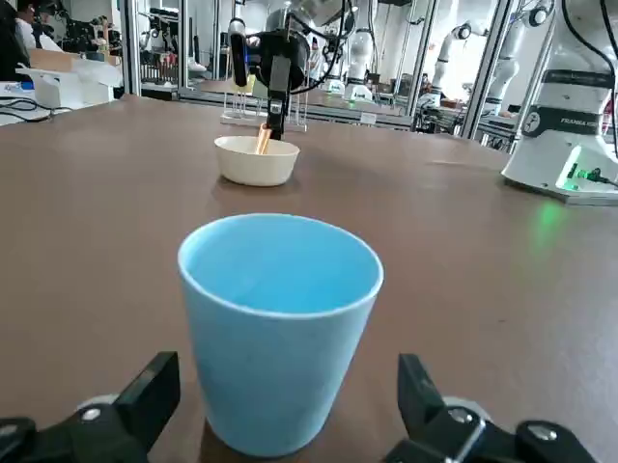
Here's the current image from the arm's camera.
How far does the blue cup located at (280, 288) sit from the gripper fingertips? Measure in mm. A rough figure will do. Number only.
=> 35
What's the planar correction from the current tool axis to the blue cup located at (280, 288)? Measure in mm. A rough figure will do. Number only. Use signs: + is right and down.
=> [-7, -23]
